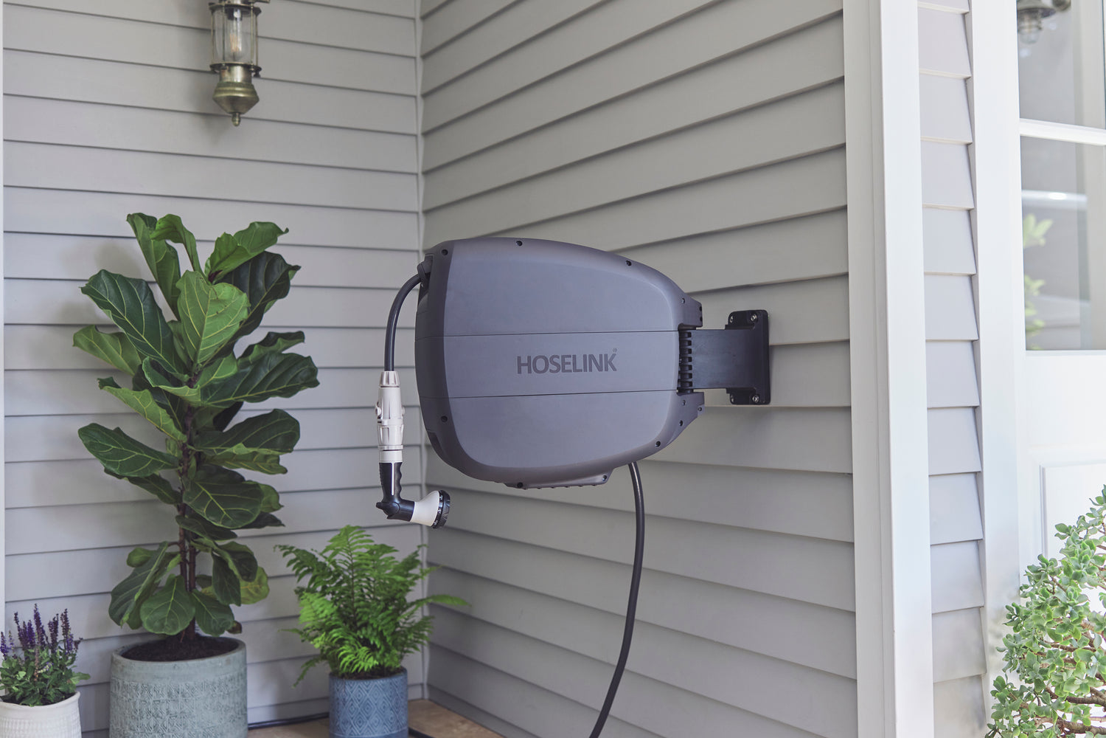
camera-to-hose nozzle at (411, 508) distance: 2.1 m
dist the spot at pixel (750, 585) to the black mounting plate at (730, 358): 0.4 m
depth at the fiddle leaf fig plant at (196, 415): 2.9 m
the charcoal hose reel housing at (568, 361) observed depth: 2.1 m
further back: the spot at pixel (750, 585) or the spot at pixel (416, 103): the spot at pixel (416, 103)
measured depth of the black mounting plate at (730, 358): 2.2 m
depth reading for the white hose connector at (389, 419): 2.1 m
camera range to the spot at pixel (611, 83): 2.7 m
